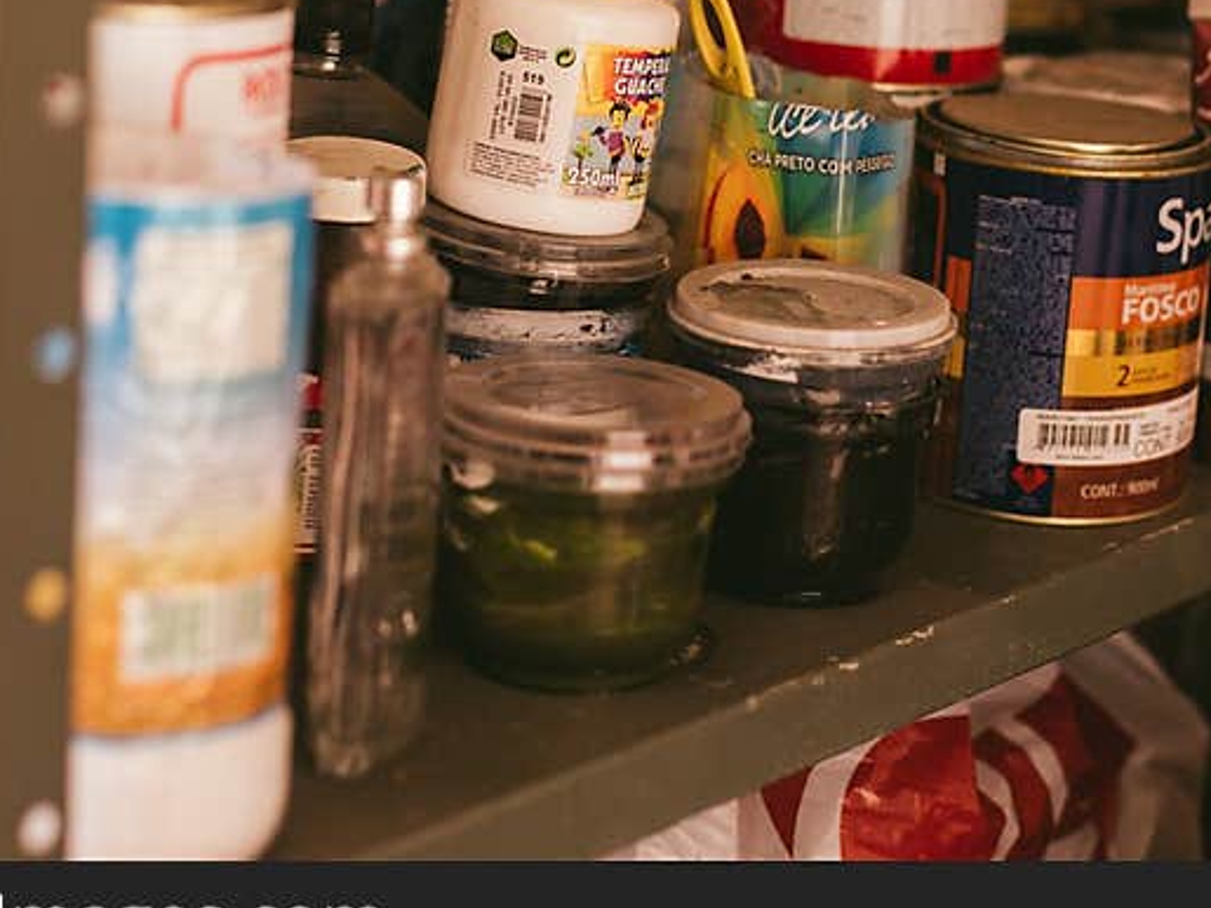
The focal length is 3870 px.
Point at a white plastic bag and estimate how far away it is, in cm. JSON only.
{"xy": [991, 779], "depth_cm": 136.0}
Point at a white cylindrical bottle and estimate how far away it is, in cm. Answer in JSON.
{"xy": [186, 497], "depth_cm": 94.3}
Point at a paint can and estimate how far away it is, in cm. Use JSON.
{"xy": [1066, 299], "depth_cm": 121.1}
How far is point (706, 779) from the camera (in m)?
1.08
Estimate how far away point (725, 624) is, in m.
1.15
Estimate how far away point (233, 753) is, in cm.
96.9
